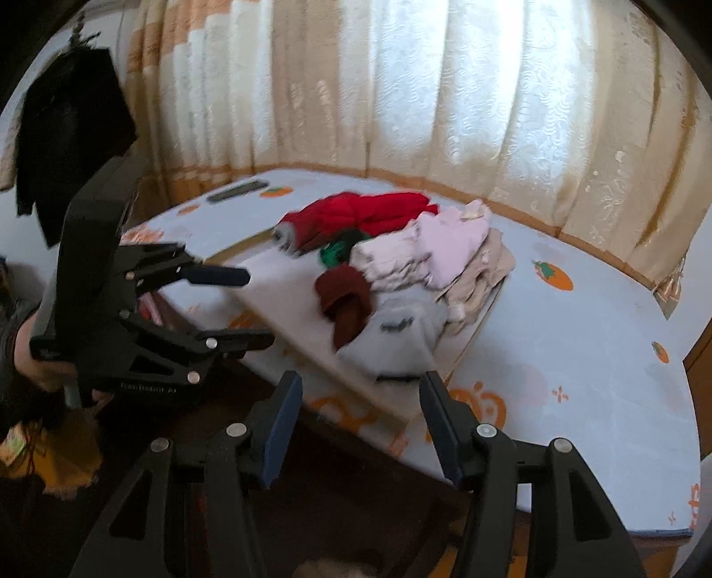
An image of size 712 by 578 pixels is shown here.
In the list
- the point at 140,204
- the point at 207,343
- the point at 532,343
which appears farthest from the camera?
the point at 140,204

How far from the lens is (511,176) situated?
46.6 centimetres

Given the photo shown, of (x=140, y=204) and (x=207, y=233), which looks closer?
(x=207, y=233)

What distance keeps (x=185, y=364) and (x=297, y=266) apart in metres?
0.23

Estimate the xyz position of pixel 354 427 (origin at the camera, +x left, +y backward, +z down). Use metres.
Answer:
(0.003, -0.182, 0.086)

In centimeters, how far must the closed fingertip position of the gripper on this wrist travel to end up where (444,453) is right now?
5.9

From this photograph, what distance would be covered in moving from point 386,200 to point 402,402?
24.5cm

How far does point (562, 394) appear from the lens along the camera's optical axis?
196mm

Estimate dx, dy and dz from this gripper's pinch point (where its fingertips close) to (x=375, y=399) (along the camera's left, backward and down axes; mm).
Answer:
(-10, -56, 28)

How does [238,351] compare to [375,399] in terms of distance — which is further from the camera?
[375,399]

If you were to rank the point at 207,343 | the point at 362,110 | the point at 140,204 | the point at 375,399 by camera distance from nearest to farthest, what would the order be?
the point at 207,343, the point at 375,399, the point at 362,110, the point at 140,204

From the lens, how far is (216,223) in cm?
45.3

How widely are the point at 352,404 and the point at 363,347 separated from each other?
0.161 feet

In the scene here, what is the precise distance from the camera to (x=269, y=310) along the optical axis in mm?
275

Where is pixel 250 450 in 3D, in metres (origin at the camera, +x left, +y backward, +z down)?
(0.033, -0.070, 0.044)

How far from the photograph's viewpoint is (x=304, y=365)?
22.2 centimetres

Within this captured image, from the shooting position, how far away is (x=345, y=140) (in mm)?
621

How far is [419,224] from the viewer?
0.940ft

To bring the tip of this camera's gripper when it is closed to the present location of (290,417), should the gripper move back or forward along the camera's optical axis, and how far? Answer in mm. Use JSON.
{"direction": "back", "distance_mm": 35}

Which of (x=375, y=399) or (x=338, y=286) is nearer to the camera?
(x=375, y=399)

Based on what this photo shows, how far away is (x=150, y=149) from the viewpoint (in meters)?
0.98

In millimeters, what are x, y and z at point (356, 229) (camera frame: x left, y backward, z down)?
(4, -313, -90)

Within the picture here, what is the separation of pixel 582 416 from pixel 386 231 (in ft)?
1.00

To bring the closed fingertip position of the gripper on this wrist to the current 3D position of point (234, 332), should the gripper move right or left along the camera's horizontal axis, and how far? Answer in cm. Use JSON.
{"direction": "left", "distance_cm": 7.8}

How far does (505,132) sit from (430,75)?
0.649 feet

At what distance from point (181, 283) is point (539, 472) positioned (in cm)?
38.4

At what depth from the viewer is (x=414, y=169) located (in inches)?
23.13
